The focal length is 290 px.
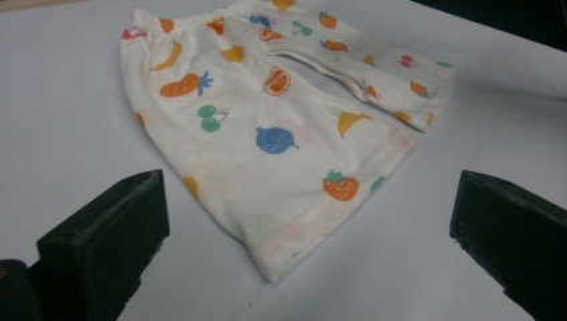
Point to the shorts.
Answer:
[268, 134]

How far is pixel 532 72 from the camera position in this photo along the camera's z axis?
0.37m

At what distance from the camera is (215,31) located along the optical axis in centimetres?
30.8

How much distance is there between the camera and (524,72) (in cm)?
37.0

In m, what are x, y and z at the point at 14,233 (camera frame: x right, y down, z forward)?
(-0.131, 0.036, 0.141)

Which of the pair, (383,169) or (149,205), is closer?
(149,205)

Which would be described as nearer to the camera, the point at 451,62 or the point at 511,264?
the point at 511,264

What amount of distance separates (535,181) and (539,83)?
207 mm

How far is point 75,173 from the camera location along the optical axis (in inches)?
6.69

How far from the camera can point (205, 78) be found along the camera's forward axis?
247mm

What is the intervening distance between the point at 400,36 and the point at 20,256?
43.8 cm

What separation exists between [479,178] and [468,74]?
337mm

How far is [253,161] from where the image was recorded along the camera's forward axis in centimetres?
19.4

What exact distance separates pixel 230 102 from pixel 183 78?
0.05 m

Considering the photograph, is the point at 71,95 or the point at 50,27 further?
the point at 50,27

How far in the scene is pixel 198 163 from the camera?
0.18 m

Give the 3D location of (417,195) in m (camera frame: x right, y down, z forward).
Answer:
(0.092, 0.024, 0.195)

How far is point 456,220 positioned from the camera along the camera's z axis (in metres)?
0.08
